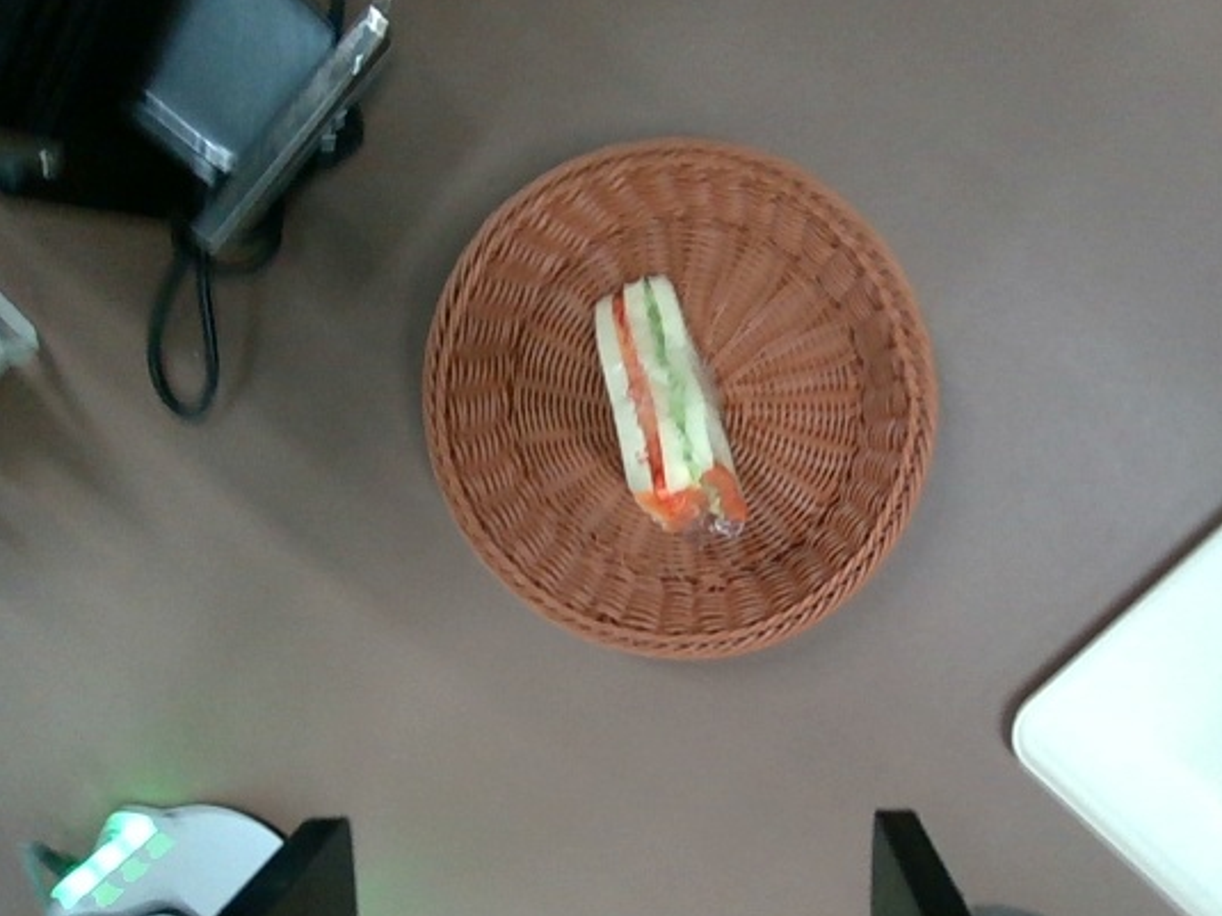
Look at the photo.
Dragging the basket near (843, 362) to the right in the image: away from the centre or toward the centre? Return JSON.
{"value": "away from the centre"}
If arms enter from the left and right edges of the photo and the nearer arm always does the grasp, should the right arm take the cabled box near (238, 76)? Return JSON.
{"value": "no"}
